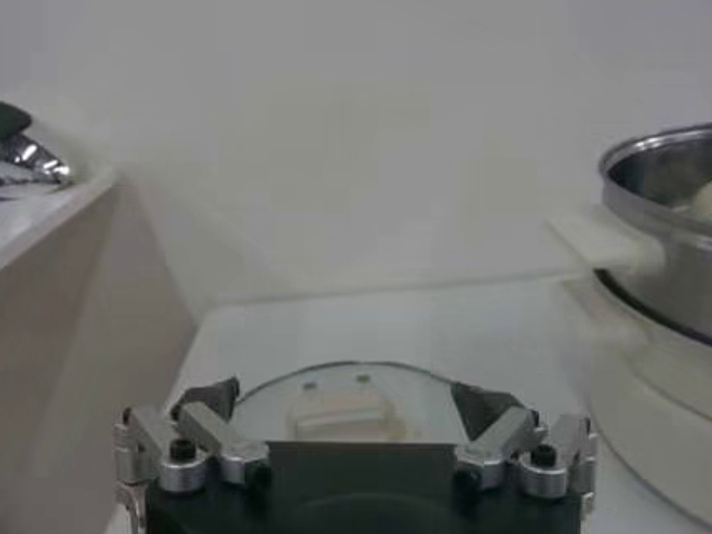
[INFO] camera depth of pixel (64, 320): 0.748 metres.
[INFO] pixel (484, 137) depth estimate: 0.653 metres.
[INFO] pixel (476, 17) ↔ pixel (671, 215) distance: 0.371 metres.
